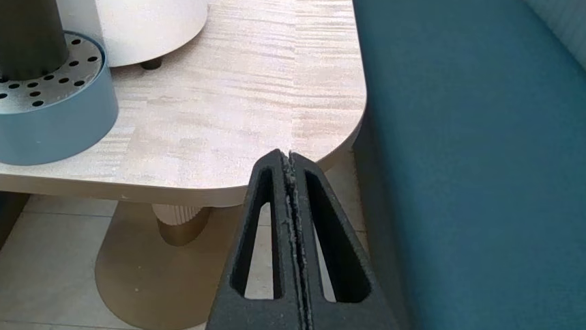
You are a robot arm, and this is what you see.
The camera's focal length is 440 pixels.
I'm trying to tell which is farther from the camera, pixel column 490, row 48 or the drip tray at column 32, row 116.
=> Pixel column 490, row 48
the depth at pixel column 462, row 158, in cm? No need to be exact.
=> 83 cm
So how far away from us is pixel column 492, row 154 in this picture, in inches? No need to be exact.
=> 33 in
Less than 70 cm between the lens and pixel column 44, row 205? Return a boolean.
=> False
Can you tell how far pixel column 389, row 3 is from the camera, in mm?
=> 1261 mm
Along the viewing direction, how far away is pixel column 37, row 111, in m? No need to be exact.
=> 0.29 m
